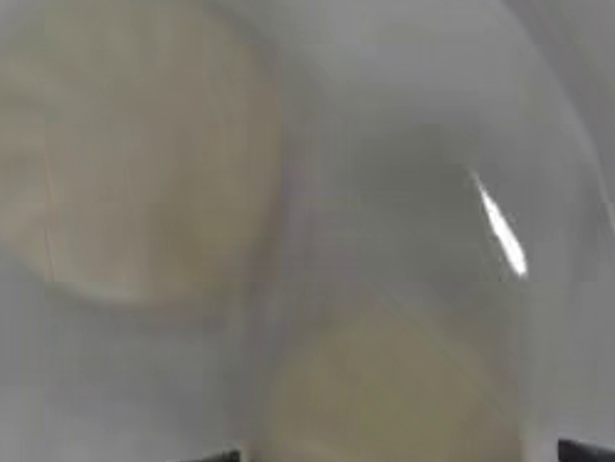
Prompt: Give the 3D distance separating the surface at (211, 53) and the surface at (67, 100).
Response: Approx. 4.0 cm

Prompt: Range to the surface at (211, 53)?
Response: Approx. 22.8 cm

Prompt: What's the depth of the surface at (114, 191) in this frame?
Response: Approx. 22.2 cm

